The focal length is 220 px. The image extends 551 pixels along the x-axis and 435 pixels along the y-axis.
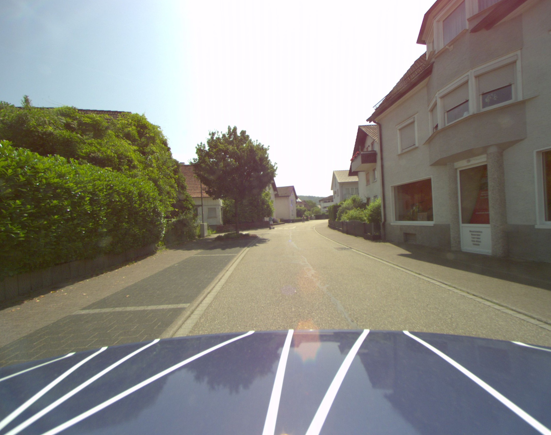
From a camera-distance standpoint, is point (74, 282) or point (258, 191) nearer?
point (74, 282)

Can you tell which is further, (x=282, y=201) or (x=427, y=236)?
(x=282, y=201)

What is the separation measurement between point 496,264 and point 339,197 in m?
36.0

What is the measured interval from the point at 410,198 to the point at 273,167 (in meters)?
10.3

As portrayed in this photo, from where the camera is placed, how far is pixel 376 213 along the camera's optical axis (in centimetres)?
1208

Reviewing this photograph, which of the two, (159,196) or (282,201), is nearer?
(159,196)

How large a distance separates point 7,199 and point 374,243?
12.5 metres

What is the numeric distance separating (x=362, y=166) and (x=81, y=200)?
2150 cm

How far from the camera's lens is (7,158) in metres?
4.48

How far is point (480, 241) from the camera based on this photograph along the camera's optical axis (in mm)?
6427

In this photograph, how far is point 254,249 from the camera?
472 inches

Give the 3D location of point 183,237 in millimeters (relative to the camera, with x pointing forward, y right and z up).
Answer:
(15224, -5956, -1321)

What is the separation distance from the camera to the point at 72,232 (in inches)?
227

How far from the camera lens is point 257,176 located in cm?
1530

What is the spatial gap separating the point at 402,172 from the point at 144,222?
36.4 ft

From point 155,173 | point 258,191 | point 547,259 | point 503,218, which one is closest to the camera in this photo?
point 547,259

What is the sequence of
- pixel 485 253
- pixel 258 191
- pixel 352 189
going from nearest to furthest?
pixel 485 253
pixel 258 191
pixel 352 189

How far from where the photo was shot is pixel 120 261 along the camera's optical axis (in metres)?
8.65

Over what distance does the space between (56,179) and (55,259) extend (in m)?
1.83

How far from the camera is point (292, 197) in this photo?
56.4 m

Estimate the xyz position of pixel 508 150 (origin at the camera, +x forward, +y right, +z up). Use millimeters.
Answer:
(5529, 6263, 1786)

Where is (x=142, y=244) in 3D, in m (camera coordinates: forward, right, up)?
(9.42, -5.29, -1.08)

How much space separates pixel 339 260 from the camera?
27.2 ft
